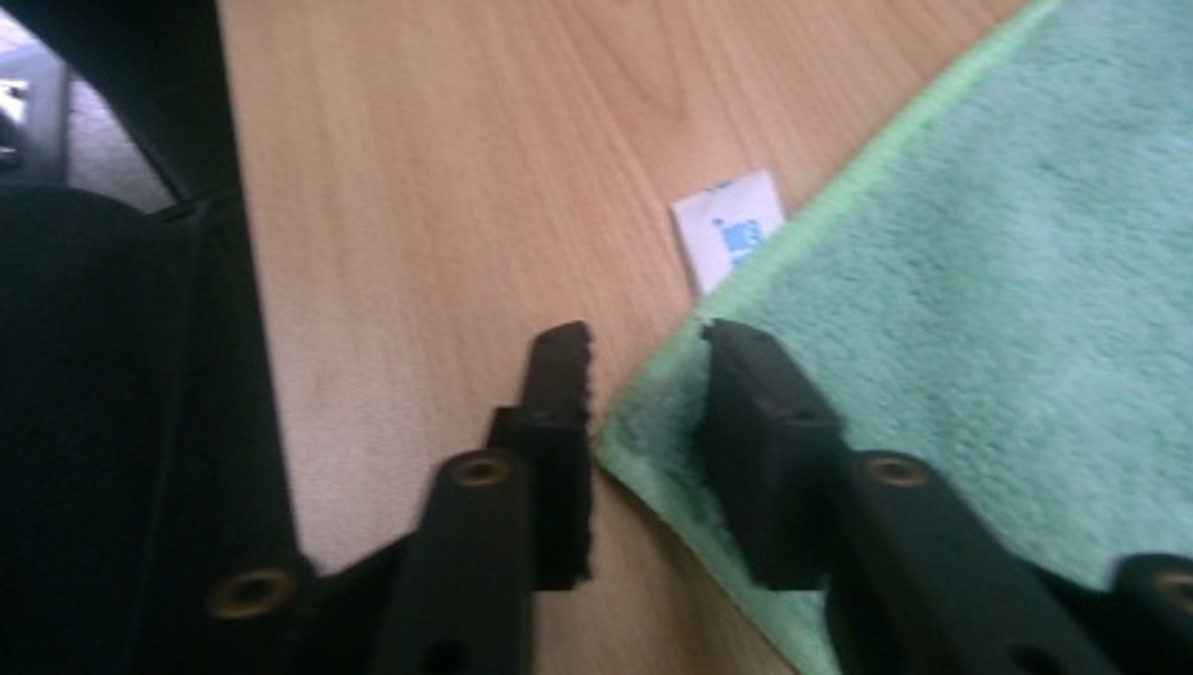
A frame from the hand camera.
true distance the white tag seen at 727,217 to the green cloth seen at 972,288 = 5 cm
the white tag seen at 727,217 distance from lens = 13 cm
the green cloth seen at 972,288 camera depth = 11 cm
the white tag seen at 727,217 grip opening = 2 cm
